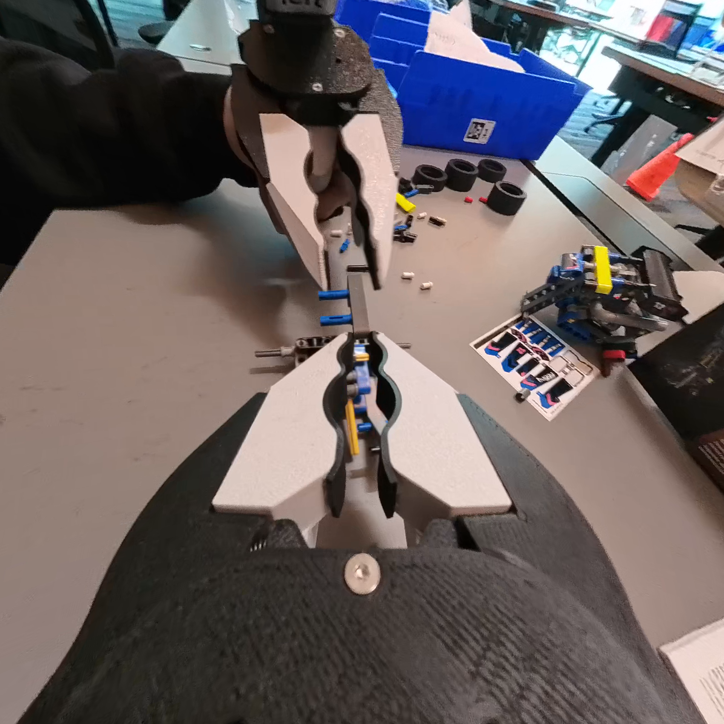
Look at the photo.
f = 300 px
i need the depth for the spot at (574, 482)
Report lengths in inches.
7.6 inches

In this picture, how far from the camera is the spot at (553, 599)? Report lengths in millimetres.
47 millimetres

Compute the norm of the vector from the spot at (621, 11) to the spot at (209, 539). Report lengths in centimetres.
653.7 centimetres

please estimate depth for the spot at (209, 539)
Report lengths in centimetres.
5.8 centimetres

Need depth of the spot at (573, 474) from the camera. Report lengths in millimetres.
195 millimetres

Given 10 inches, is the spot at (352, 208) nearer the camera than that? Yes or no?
yes

